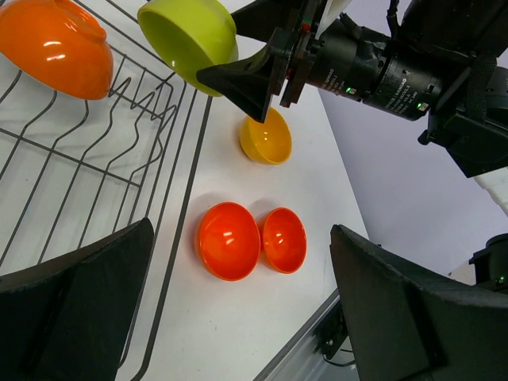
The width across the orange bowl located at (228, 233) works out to 9.7 cm.
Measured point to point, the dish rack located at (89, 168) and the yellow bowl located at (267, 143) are 32.7 cm apart.
